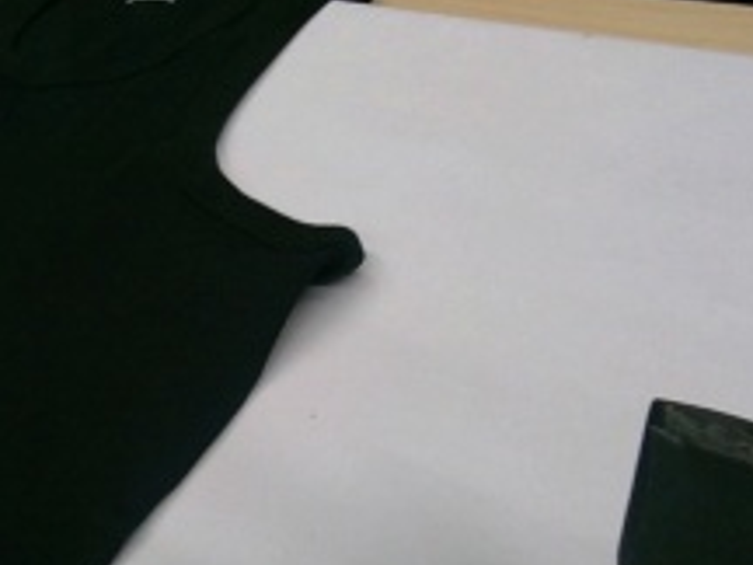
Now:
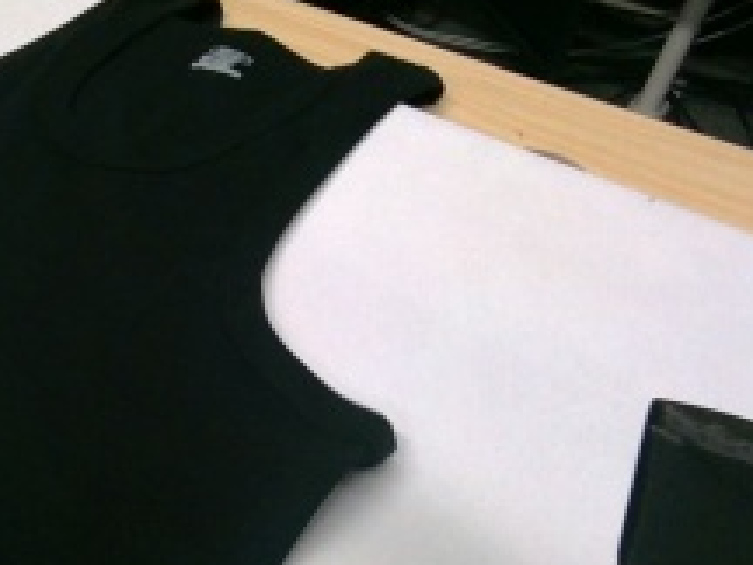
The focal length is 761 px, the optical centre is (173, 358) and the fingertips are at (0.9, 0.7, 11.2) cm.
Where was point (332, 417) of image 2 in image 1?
[295, 238]
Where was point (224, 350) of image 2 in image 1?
[185, 206]
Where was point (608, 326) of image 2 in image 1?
[562, 137]
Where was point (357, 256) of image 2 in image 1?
[307, 116]
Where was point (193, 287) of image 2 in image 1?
[148, 162]
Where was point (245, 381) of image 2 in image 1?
[208, 226]
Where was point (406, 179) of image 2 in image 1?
[346, 53]
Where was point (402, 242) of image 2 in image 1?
[349, 100]
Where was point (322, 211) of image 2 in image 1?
[269, 87]
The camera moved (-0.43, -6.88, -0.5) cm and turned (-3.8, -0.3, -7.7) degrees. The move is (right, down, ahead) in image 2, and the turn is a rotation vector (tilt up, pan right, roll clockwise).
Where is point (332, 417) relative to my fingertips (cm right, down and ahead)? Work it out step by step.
In image 1: (295, 238)
Lens distortion: small
Corrected for the turn = (295, 238) rotated by (3.8, 0.3, 7.7) degrees = (319, 204)
Shift in y = 204 − 417 = -213 px
Pixels from centre = 204 − 358 = -154 px
Depth = (focal length × move down − pixels from centre × move ahead) ÷ shift = (761 × (-6.88) − (-154) × (-0.5)) ÷ (-213) = (-5235.68 − 77) ÷ (-213) = -5312.68 ÷ (-213) = 24.9 cm
Right of the camera = (x − centre x) × depth ÷ focal length = (332 − 173) × 24.9 ÷ 761 = 5.2 cm
Down from the camera = (y − centre y) × depth ÷ focal length = (417 − 358) × 24.9 ÷ 761 = 1.9 cm
From the fingertips = (right, down, depth) − fingertips = (5.2, 1.9, 24.9) − (0.9, 0.7, 11.2) = (4.3, 1.2, 13.7) cm
Would the fingertips close on that exact spot? no
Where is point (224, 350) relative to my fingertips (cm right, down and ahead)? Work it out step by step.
In image 1: (185, 206)
Lens distortion: small
Corrected for the turn = (185, 206) rotated by (3.8, 0.3, 7.7) degrees = (213, 156)
Shift in y = 156 − 350 = -194 px
Pixels from centre = 156 − 358 = -202 px
Depth = (focal length × move down − pixels from centre × move ahead) ÷ shift = (761 × (-6.88) − (-202) × (-0.5)) ÷ (-194) = (-5235.68 − 101) ÷ (-194) = -5336.68 ÷ (-194) = 27.5 cm
Right of the camera = (x − centre x) × depth ÷ focal length = (224 − 173) × 27.5 ÷ 761 = 1.8 cm
Down from the camera = (y − centre y) × depth ÷ focal length = (350 − 358) × 27.5 ÷ 761 = -0.3 cm
From the fingertips = (right, down, depth) − fingertips = (1.8, -0.3, 27.5) − (0.9, 0.7, 11.2) = (0.9, -1.0, 16.3) cm
Would the fingertips close on that exact spot? no
